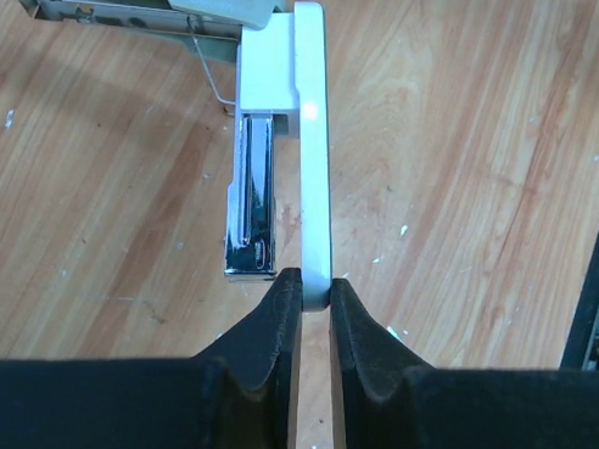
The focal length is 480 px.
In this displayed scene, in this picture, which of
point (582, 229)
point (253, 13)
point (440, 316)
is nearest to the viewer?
point (253, 13)

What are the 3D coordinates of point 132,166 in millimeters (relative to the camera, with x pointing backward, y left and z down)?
(-251, 87, -30)

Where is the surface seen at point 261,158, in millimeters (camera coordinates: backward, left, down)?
(-149, 12, -20)

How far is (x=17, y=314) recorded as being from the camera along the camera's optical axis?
0.753 ft

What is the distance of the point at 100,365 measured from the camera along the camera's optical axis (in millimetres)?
35

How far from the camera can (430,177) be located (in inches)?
11.63

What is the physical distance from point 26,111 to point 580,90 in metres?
0.356

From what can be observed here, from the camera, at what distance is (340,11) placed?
292 mm

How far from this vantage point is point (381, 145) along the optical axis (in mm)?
289

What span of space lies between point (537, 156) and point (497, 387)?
1.075 ft

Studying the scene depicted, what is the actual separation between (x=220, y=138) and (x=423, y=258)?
139mm

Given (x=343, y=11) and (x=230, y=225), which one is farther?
(x=343, y=11)

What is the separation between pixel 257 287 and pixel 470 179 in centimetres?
15.3

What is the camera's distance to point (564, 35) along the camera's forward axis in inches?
13.28

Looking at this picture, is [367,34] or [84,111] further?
[367,34]

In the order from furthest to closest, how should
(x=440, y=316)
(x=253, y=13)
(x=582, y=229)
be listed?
1. (x=582, y=229)
2. (x=440, y=316)
3. (x=253, y=13)

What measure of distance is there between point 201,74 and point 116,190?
0.079 m

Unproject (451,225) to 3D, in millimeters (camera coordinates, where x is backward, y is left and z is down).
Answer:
(-295, -95, 1)

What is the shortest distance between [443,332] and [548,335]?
0.258ft

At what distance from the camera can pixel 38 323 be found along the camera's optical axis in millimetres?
231

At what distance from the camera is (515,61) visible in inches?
12.71

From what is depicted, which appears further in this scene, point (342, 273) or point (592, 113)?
point (592, 113)

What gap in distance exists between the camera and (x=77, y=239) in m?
0.240
